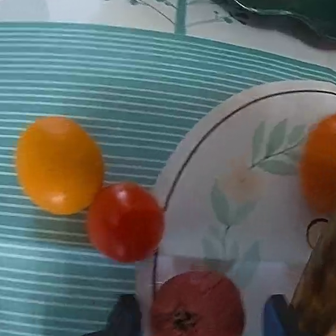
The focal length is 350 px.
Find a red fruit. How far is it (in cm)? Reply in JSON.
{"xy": [195, 329], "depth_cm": 11.6}
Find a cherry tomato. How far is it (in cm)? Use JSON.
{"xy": [125, 221], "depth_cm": 11.2}
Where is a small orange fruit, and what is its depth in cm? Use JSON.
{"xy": [60, 164], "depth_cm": 11.0}
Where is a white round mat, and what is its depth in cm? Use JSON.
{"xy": [238, 184], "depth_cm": 15.2}
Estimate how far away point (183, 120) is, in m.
0.153
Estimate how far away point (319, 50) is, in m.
0.184
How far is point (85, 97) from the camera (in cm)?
14.3
